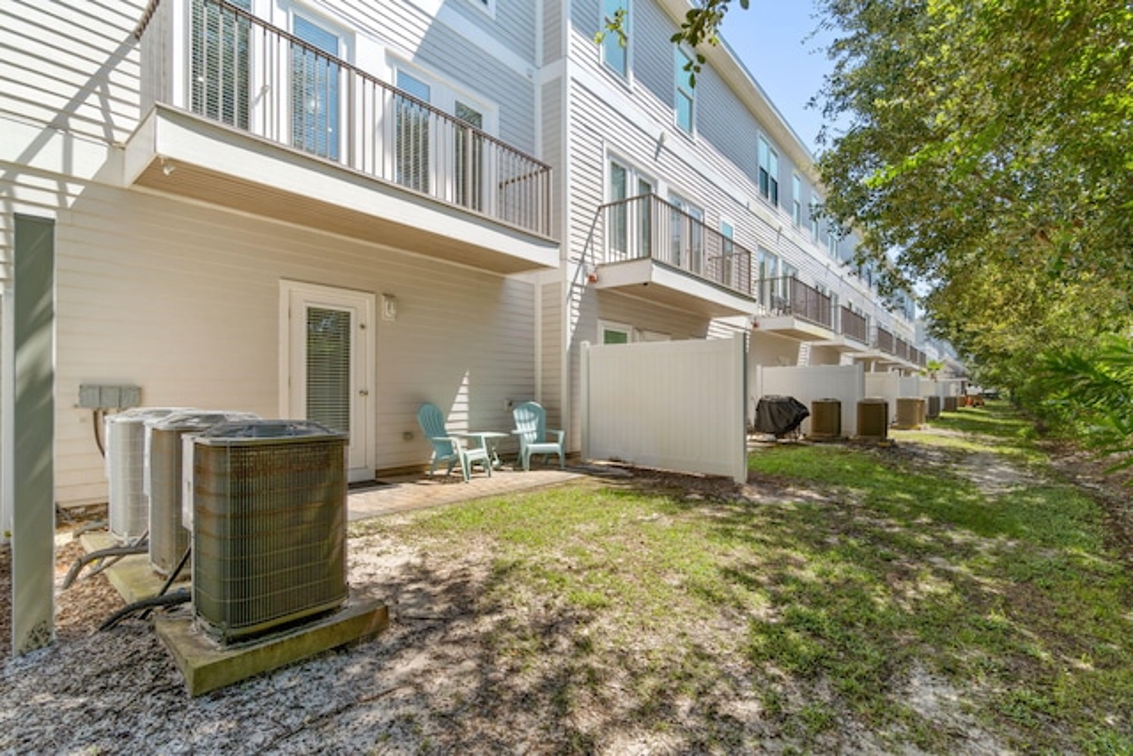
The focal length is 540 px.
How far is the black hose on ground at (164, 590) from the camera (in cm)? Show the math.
Edge pixels: (191, 552), (141, 608)
Physical span ≈ 38.7 cm
Apparent span = √((191 - 141)² + (608 - 552)²) = 75 px
Distance from the camera = focal length × physical span / apparent span = 540 × 38.7 / 75 = 278.6 cm
